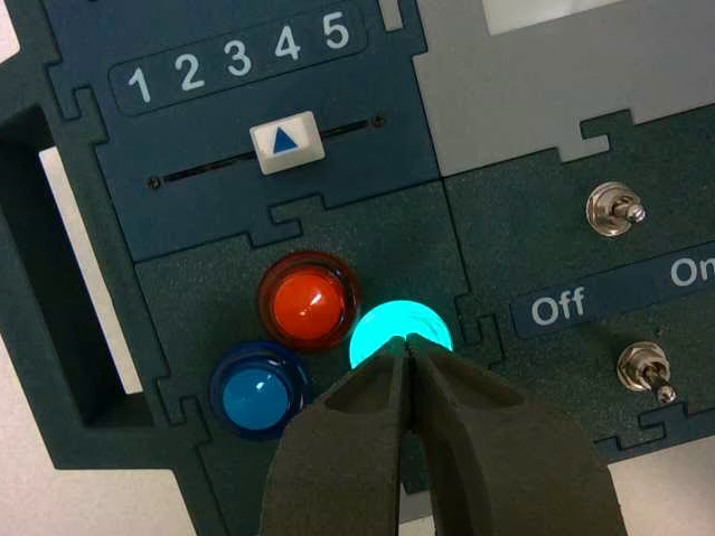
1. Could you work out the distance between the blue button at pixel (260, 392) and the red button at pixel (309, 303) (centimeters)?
I get 3.0cm.
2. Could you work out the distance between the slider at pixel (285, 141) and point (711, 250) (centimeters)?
I get 13.8cm.
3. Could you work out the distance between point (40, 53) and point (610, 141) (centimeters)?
I get 16.9cm.
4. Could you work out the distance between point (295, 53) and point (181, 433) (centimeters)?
I get 12.2cm.
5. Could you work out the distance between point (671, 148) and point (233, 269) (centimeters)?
I get 14.1cm.
